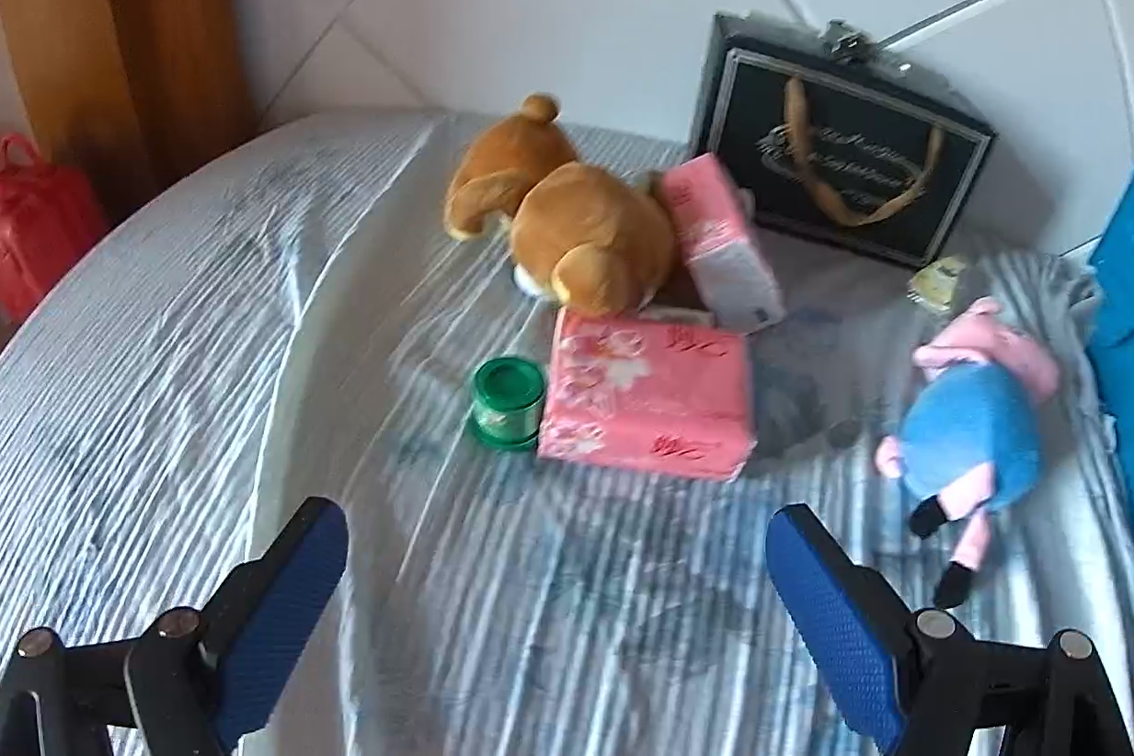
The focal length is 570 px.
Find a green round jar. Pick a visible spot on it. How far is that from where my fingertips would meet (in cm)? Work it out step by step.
Where the fingertips would meet: pixel (549, 496), depth ≈ 13.1 cm
Green round jar: pixel (507, 405), depth ≈ 28.0 cm
Forward = object depth − fingertip depth = 28.0 − 13.1 = 14.9 cm
Right of the fingertips ≈ -2.1 cm
Down from the fingertips ≈ -0.7 cm
Total distance = √(forward² + right² + down²) = √(14.9² + (-2.1)² + (-0.7)²) = 15.1 cm
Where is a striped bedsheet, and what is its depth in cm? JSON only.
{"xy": [122, 391], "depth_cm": 31.6}
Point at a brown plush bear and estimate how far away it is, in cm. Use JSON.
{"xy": [562, 225], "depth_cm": 31.3}
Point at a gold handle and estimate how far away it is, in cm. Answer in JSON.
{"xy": [804, 150], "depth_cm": 41.5}
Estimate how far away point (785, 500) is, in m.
0.297
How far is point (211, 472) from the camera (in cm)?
28.4
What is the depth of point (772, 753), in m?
0.199
